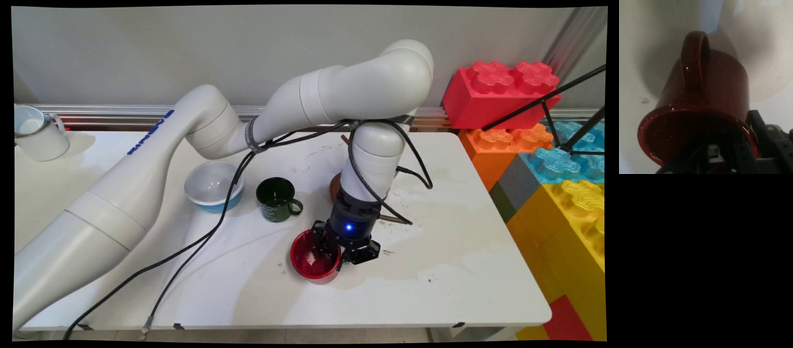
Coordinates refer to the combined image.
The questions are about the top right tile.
Input: From this vantage point, how far off is the spot at (757, 131), in cm? Tell me briefly.
Output: It's about 14.8 centimetres away.
Input: From the camera's viewpoint, is the mug seen at (701, 108) closer in than the spot at (750, 5)? (Y/N)
Output: Y
Input: Determine the additional camera distance of the spot at (765, 47) over the spot at (726, 106). In cm, please. Tell me briefly.
Output: The spot at (765, 47) sits 9.3 centimetres further back.
Input: quick q: the spot at (628, 95) under 60 centimetres from the cam? (Y/N)
Output: Y
Input: Checking: how far is the spot at (777, 163) from my camera right now, in cm? Tell me briefly.
Output: The spot at (777, 163) sits about 11.0 centimetres away.
Input: In this photo, does the spot at (679, 95) lie less than 30 centimetres from the point the shot was taken from? (Y/N)
Output: Y
